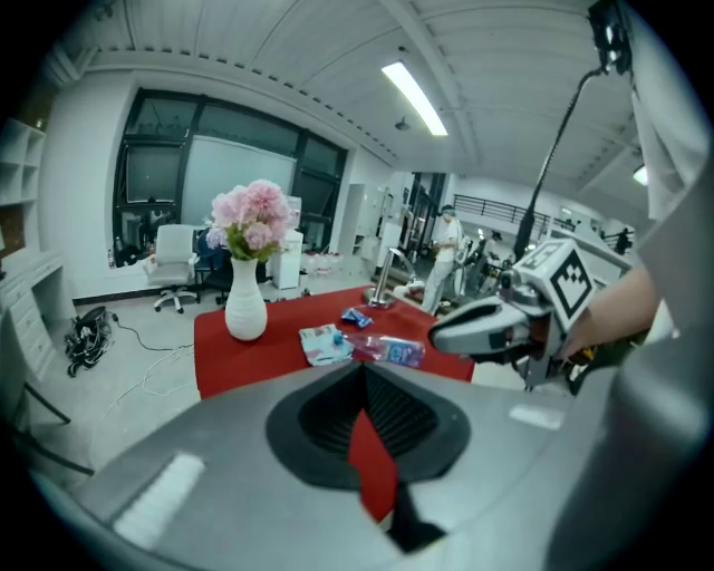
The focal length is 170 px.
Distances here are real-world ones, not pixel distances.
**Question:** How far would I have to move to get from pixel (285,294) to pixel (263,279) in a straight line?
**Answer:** Approximately 0.69 meters.

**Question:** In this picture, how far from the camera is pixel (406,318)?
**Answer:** Pixel (406,318) sits about 0.66 meters away.

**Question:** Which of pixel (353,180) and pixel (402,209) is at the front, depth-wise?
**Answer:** Pixel (353,180) is in front.

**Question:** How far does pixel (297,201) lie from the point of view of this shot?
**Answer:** 2.11 meters or so.

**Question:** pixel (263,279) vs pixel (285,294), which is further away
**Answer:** Pixel (285,294), I'd say.

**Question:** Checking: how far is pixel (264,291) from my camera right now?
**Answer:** Around 2.20 meters.

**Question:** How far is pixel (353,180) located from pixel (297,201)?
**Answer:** Approximately 1.50 meters.

